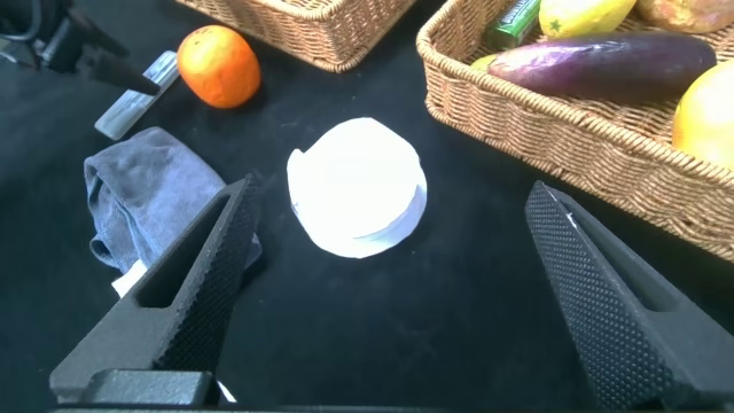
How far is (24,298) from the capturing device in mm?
346

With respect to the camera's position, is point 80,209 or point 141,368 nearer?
point 141,368

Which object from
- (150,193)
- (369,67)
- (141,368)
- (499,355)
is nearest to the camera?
(141,368)

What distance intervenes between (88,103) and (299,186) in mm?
370

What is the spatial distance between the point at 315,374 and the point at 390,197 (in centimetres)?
13.1

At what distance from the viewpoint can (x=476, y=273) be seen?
0.838 ft

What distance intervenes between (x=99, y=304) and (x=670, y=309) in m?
0.39

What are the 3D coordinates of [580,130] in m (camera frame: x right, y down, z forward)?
(0.129, -0.048, 0.221)

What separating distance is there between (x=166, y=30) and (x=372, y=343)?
0.50 m

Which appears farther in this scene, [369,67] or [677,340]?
[369,67]

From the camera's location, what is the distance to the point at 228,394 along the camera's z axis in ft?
0.86

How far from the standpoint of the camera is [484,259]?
0.847 feet

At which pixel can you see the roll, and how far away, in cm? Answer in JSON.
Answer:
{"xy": [358, 187], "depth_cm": 27.1}

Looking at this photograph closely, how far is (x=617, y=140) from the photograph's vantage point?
0.664 feet

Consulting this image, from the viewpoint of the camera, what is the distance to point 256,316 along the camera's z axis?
28.2 centimetres

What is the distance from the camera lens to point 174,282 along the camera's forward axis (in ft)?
0.29

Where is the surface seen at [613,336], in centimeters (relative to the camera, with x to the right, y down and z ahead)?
(5.5, 2.8, 8.2)

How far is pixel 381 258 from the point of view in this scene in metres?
0.28
